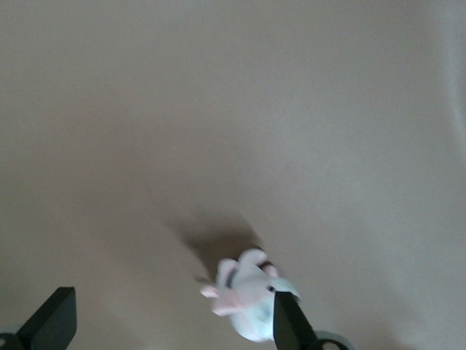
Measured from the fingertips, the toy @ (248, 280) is 428 millimetres away.
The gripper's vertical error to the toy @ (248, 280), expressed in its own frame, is 136 millimetres down.
